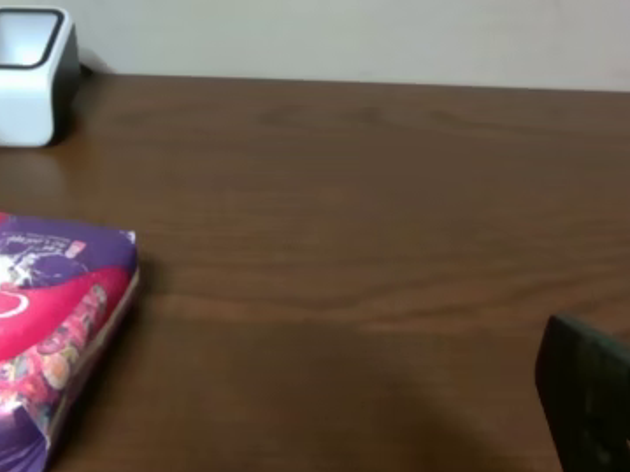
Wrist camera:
Euclidean distance, fingertips → the white barcode scanner at (14, 72)? [inches] Just the number.
=> 16.4
